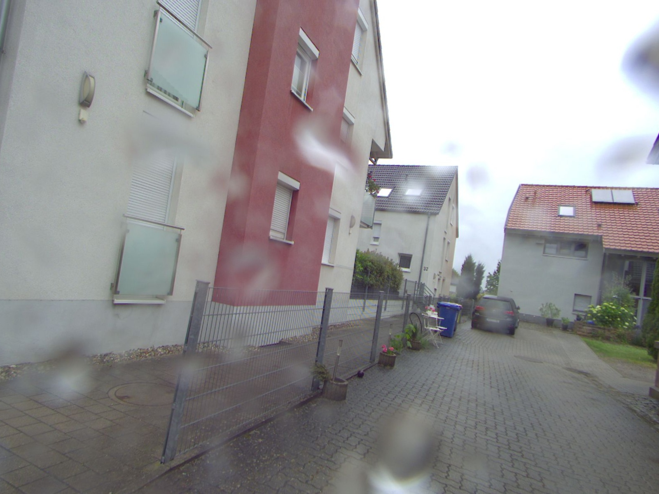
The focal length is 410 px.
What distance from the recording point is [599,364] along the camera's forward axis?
13327 mm

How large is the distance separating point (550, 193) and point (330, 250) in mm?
25054

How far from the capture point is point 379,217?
87.6 feet

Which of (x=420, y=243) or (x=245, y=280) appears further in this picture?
(x=420, y=243)

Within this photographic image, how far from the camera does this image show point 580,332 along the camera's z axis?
20.6 m

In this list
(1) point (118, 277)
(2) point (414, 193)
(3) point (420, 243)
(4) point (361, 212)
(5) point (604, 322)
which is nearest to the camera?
(1) point (118, 277)

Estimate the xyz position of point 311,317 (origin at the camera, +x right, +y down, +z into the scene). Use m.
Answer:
(-0.44, 1.64, 9.81)

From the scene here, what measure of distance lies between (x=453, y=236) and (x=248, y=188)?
91.1ft

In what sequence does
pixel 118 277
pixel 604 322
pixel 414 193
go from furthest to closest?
pixel 414 193, pixel 604 322, pixel 118 277

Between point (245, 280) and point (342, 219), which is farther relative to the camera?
point (342, 219)

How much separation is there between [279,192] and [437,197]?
20.3m

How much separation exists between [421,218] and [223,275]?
20.1 m

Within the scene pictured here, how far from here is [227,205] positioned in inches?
288

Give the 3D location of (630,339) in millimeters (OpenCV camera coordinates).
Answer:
(14217, 4226, 19852)

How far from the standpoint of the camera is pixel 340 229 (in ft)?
40.0

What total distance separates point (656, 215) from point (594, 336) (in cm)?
1126

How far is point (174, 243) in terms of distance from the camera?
247 inches

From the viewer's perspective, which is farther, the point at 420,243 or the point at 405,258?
the point at 405,258

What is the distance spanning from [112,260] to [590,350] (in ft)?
56.8

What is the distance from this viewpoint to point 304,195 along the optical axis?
8944 mm

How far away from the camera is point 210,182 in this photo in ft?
22.6

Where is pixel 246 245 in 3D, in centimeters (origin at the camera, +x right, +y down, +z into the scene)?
(-147, -2, 715)

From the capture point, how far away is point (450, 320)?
1337 cm
